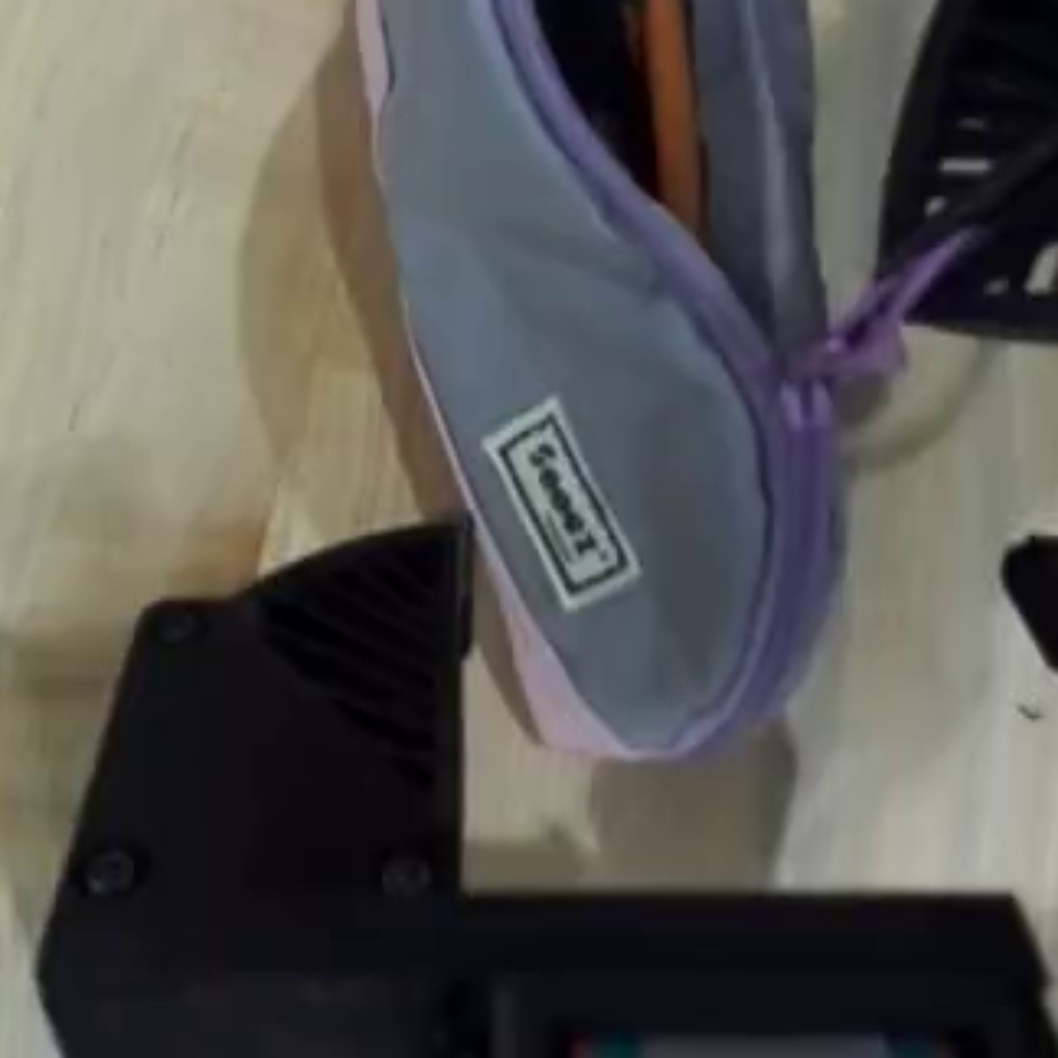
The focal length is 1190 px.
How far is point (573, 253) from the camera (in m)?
0.234
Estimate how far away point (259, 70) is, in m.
0.307
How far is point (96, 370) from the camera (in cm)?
27.3
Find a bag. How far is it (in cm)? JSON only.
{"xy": [586, 34], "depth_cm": 25.6}
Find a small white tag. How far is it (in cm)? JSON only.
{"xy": [586, 550], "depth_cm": 25.1}
